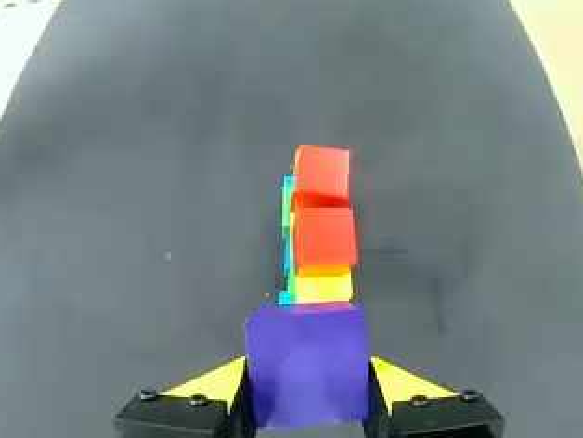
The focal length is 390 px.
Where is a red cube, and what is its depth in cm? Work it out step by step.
Location: (322, 167)
Endpoints: (296, 177), (349, 177)
Size in pixels = 349 - 296 = 53 px
True size ~ 2.9 cm
Depth = focal length * true size / size in pixels = 390 * 2.9 / 53 = 21.3 cm
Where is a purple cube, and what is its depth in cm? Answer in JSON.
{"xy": [305, 349], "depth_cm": 10.3}
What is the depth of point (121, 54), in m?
0.375
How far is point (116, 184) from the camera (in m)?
0.318
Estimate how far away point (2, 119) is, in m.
0.327
